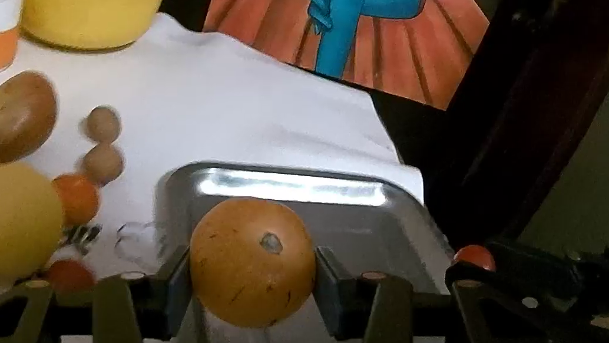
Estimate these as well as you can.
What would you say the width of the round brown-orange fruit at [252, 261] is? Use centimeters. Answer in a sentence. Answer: The breadth of the round brown-orange fruit at [252, 261] is about 4.1 centimeters.
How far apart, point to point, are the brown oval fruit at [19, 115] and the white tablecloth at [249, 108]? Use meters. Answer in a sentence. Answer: Measured in 3D, the distance from the brown oval fruit at [19, 115] to the white tablecloth at [249, 108] is 0.250 meters.
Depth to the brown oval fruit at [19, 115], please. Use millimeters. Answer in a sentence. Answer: From the viewpoint of this photo, the brown oval fruit at [19, 115] is 256 millimeters away.
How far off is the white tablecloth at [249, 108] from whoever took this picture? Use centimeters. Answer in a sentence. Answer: From where the picture was taken, the white tablecloth at [249, 108] is about 45.6 centimeters away.
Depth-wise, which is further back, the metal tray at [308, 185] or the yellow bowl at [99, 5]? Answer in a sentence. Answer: In terms of distance to the camera, between the metal tray at [308, 185] and the yellow bowl at [99, 5] the larger belongs to the yellow bowl.
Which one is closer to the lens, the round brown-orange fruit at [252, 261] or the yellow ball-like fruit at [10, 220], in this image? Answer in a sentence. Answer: Of the round brown-orange fruit at [252, 261] and the yellow ball-like fruit at [10, 220], the one in front from the camera's view is the round brown-orange fruit.
